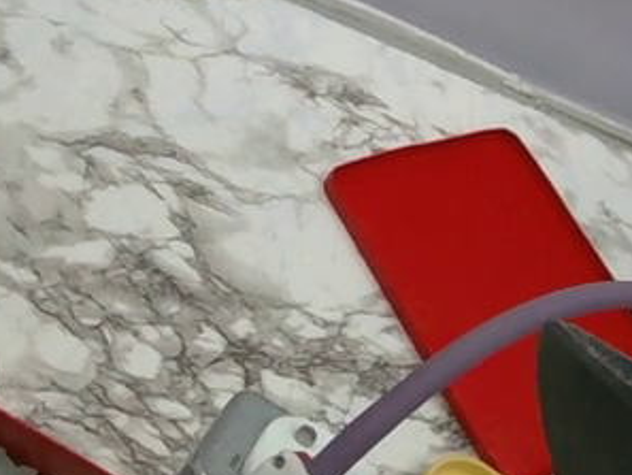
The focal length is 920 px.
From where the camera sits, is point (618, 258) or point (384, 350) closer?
point (384, 350)

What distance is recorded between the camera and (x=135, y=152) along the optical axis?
0.59 metres

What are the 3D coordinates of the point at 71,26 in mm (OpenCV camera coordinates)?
(-166, -143, 620)

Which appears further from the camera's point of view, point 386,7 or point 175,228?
point 386,7

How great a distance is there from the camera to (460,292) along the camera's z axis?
644mm

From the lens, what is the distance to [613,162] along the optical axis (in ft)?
2.68

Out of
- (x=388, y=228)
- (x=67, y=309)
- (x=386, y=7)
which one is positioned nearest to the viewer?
(x=67, y=309)

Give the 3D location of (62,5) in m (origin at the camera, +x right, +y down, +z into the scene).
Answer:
(-0.174, -0.159, 0.627)

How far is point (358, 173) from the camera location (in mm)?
662

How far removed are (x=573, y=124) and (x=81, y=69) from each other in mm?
439

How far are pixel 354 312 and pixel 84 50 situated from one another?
0.25m

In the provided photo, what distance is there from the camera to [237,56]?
0.68 metres

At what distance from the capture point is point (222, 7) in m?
0.70

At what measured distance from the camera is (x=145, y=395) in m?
0.50

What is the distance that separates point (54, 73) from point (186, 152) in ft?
0.32

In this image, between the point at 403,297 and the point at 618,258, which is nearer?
the point at 403,297

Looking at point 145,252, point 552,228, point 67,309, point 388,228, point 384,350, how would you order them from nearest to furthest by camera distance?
point 67,309 < point 145,252 < point 384,350 < point 388,228 < point 552,228

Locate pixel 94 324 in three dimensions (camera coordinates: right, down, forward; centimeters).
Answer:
(-12.4, 4.8, 51.3)

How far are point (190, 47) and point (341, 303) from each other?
21.7 cm

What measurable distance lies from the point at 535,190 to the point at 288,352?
28.2cm

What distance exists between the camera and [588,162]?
80.0 centimetres

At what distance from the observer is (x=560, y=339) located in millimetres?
139

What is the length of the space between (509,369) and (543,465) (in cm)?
6.7
